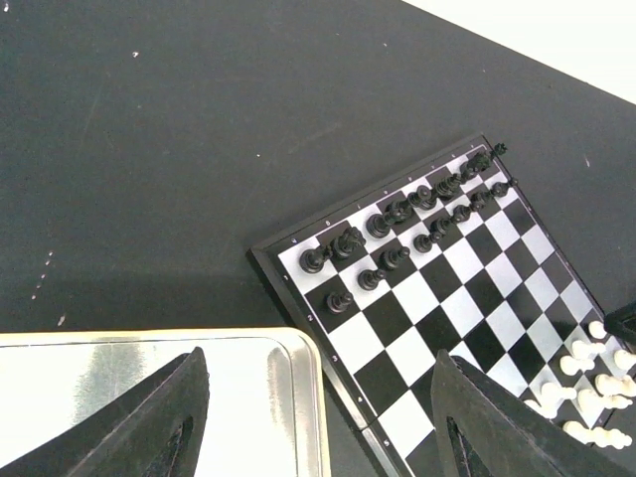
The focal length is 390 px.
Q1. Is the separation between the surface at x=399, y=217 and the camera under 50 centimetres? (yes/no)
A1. Yes

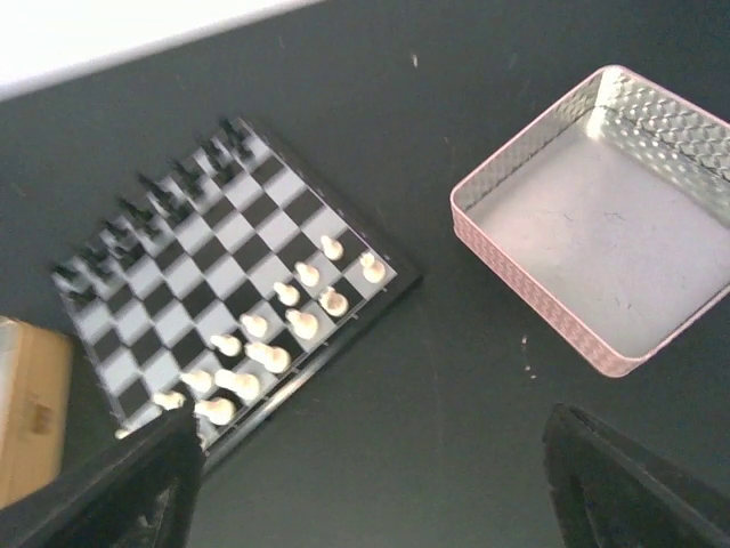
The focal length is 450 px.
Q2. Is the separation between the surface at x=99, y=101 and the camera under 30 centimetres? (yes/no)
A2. No

